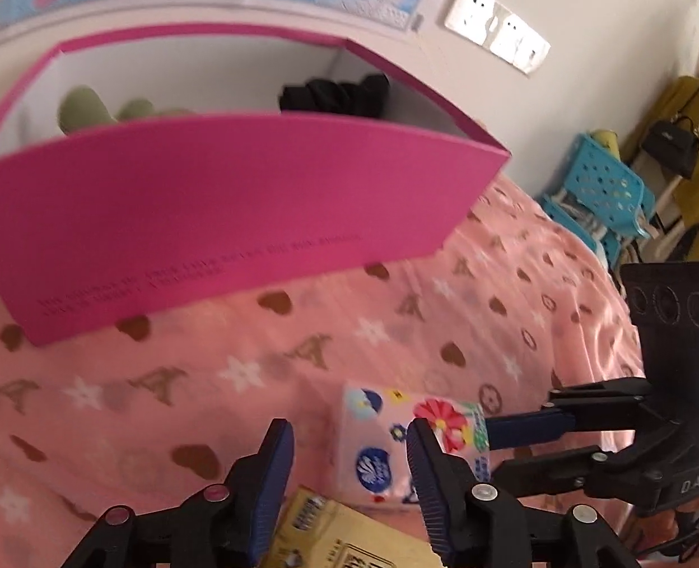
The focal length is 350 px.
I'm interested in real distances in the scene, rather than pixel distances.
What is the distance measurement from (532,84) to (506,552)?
0.711 m

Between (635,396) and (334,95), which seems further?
(334,95)

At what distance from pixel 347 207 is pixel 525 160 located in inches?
27.70

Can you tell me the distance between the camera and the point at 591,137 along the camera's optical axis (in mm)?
690

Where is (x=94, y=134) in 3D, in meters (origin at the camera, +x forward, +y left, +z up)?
(0.080, 0.079, 0.051)

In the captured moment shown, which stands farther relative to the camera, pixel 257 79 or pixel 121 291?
pixel 257 79

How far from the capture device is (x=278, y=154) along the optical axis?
129 mm

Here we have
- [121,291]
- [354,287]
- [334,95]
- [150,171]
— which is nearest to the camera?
[150,171]

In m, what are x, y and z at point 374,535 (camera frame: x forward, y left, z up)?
(0.100, -0.009, -0.090)

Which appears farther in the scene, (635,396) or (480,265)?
(480,265)

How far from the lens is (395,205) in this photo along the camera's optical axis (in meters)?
0.197

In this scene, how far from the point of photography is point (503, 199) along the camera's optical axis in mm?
422

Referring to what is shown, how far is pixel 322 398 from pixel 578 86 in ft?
2.698

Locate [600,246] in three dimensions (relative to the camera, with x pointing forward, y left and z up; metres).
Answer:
(0.821, -0.738, 0.144)

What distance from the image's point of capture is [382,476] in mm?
117

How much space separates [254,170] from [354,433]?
11.2 centimetres

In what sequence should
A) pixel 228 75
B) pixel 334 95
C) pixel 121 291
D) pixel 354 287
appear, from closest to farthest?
pixel 121 291
pixel 354 287
pixel 334 95
pixel 228 75

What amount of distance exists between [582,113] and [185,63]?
0.834 meters

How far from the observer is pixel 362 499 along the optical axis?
110 millimetres

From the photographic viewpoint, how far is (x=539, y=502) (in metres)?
0.150

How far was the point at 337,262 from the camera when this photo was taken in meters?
0.217

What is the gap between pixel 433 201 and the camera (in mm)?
213

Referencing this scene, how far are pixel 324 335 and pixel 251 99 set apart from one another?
28.4 centimetres
